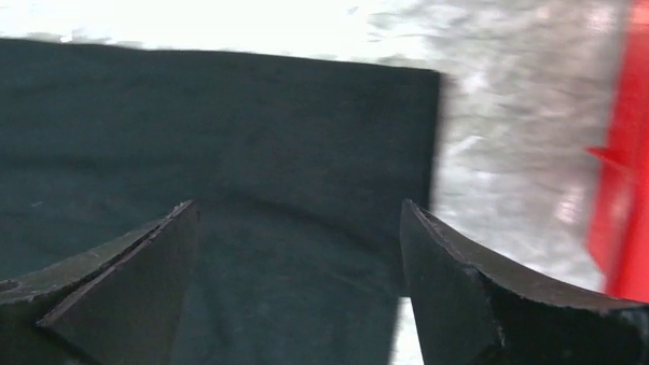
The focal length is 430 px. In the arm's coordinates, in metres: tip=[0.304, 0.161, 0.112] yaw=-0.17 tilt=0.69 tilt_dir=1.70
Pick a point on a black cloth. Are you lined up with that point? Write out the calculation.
Black cloth: pixel (300, 155)
Spot straight below the gripper: (347, 154)
Gap right in the picture ≈ -0.028 m
Gap up in the picture ≈ -0.002 m
Picture right, in the arm's axes = (cos(yaw), sin(yaw)) = (cos(-0.17), sin(-0.17)) = (0.986, -0.169)
Picture up, in the arm's axes = (-sin(yaw), cos(yaw)) = (0.169, 0.986)
Move = gap right × picture right + gap up × picture up = -0.028 × (0.986, -0.169) + (-0.002) × (0.169, 0.986) = (-0.028, 0.003) m
New position = tip + move = (0.304, 0.161) + (-0.028, 0.003) = (0.276, 0.164) m
Distance to move = √((-0.028)² + 0.003²) = 0.028 m
Lined up (within 0.02 m)? 0.028 ≥ 0.02, so no
